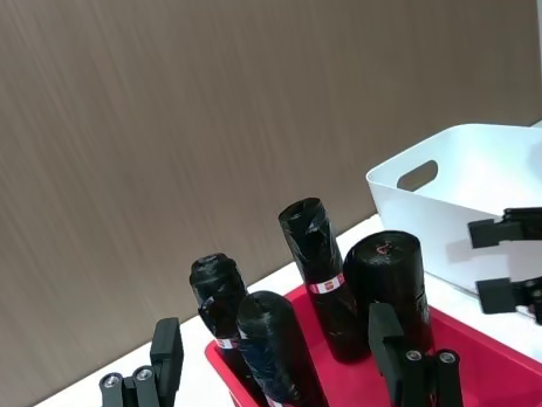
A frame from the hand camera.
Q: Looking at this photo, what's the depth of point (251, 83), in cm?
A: about 57.1 centimeters
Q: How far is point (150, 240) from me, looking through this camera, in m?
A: about 0.554 meters
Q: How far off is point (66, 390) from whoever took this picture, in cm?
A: about 53.9 centimeters
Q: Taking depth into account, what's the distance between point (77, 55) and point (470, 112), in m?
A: about 0.605 meters
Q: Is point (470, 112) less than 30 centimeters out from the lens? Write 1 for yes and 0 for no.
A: 0
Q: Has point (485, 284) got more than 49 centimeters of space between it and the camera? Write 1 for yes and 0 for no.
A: 0
